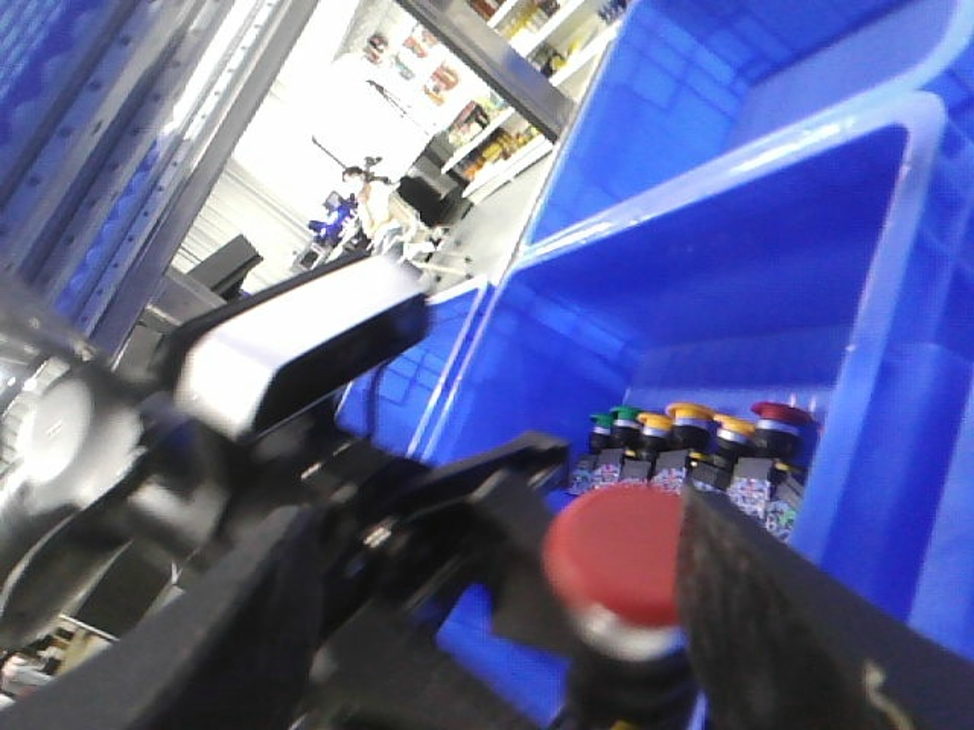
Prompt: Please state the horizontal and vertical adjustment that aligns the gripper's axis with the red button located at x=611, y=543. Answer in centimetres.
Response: right by 2.3 centimetres / down by 2.0 centimetres

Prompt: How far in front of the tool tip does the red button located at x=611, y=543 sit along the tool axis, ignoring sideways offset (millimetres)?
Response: 32 millimetres

